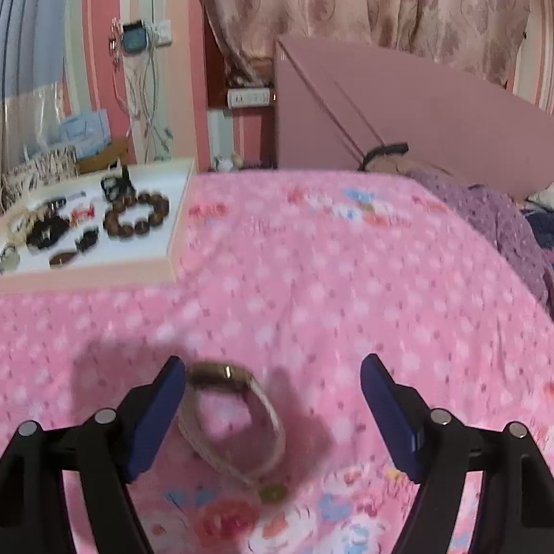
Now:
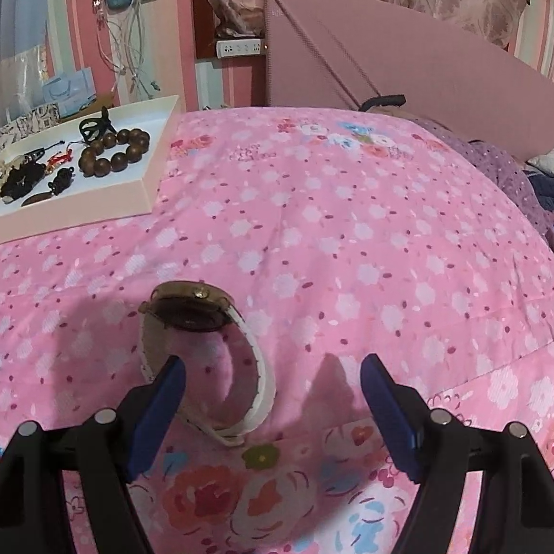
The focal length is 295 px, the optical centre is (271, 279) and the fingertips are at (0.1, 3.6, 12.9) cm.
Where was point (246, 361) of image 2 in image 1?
[262, 421]
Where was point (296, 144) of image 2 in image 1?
[304, 217]
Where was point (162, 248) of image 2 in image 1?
[188, 320]
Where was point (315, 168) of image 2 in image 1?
[321, 245]
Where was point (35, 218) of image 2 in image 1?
[65, 278]
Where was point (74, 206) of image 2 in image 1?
[104, 273]
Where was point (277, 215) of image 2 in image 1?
[287, 292]
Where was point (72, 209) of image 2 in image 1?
[102, 275]
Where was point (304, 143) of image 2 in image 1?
[311, 216]
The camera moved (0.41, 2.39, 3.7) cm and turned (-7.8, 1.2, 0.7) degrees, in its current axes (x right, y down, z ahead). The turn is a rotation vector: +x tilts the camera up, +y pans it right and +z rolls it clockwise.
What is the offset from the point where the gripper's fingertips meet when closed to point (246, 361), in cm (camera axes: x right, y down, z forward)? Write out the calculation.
In image 1: (262, 421)
Lens distortion: too large to triangulate
Depth ≈ 14.3 cm
Right of the camera = (x − centre x) × depth ÷ focal length = (246 − 271) × 14.3 ÷ 295 = -1.2 cm
Down from the camera = (y − centre y) × depth ÷ focal length = (361 − 279) × 14.3 ÷ 295 = 4.0 cm
Offset = (right, down, depth) − fingertips = (-1.2, 4.0, 14.3) − (0.1, 3.6, 12.9) = (-1.3, 0.4, 1.4) cm
If I closed now, would that point be between the fingertips? maybe
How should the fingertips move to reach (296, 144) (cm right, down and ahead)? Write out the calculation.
In image 1: (304, 217)
Lens distortion: too large to triangulate
Depth ≈ 27.8 cm
Right of the camera ≈ 2.6 cm
Down from the camera ≈ -13.8 cm
Offset = (right, down, depth) − fingertips = (2.6, -13.8, 27.8) − (0.1, 3.6, 12.9) = (2.5, -17.4, 14.9) cm
If I closed now, would that point be between the fingertips? no
